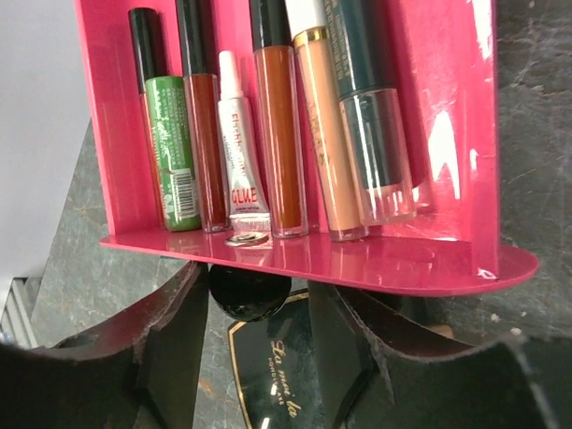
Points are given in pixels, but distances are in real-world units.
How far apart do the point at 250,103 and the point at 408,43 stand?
0.064 metres

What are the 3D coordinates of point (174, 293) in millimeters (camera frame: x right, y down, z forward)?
(-29, 20, 102)

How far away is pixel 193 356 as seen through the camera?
0.336 ft

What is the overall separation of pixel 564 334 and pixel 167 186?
0.156 meters

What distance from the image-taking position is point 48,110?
438 mm

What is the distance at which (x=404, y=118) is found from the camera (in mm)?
118

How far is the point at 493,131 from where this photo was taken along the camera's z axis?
0.080 meters

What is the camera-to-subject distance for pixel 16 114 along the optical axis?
1.376 ft

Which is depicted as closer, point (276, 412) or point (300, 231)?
point (300, 231)

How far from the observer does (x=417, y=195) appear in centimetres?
12.0

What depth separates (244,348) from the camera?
0.622 feet

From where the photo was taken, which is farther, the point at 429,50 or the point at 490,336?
the point at 490,336

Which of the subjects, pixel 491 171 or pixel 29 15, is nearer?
pixel 491 171

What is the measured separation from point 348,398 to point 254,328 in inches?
4.64

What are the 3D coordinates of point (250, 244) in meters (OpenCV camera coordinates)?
(-0.013, 0.011, 0.142)

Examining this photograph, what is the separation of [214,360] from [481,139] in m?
0.196

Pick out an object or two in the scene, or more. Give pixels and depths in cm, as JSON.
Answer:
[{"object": "square black compact", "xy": [289, 368], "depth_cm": 17.1}]

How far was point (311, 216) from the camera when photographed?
0.149 meters
